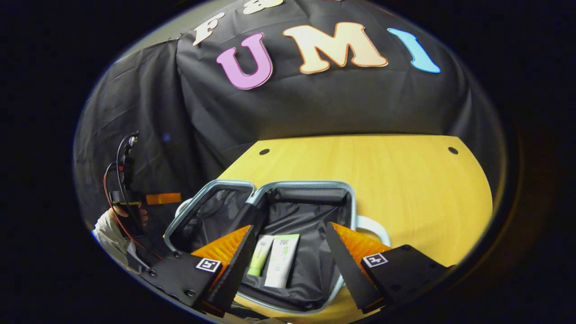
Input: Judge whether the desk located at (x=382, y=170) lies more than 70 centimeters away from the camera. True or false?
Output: False
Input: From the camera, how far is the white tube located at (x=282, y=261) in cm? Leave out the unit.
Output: 23.1
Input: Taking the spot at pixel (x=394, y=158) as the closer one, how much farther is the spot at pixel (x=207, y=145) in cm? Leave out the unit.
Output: 44.5
